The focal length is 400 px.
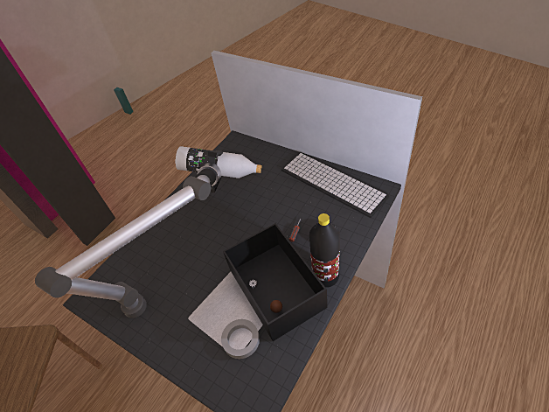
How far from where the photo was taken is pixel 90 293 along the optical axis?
43.31 inches

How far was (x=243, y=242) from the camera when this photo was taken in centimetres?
130.7

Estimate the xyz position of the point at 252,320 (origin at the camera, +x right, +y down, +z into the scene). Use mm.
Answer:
(-70, 361, 1248)

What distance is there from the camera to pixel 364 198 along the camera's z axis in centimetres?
149.6

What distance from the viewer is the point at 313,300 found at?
115.7 centimetres

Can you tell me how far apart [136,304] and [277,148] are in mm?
879

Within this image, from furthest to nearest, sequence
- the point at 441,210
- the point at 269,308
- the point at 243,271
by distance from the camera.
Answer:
the point at 441,210 > the point at 243,271 > the point at 269,308

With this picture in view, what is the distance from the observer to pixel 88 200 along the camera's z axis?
97.82 inches

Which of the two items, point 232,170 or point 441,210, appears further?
point 441,210

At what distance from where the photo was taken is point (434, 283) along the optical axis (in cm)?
214.5

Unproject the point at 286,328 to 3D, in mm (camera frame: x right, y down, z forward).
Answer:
(36, 366, 1185)

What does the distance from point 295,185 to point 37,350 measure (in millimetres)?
1284

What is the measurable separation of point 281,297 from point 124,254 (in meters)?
0.62

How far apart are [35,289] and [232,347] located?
1835mm

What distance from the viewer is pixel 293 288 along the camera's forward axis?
1301 millimetres

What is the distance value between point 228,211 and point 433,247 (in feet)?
4.41

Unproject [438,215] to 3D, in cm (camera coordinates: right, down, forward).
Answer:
(101.2, 5.8, 243.3)

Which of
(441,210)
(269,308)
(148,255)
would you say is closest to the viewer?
(269,308)

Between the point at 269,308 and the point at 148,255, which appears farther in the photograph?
the point at 148,255

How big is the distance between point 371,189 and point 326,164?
23.9cm

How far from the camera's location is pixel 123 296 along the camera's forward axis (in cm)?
121.8

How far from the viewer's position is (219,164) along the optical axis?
56.39 inches
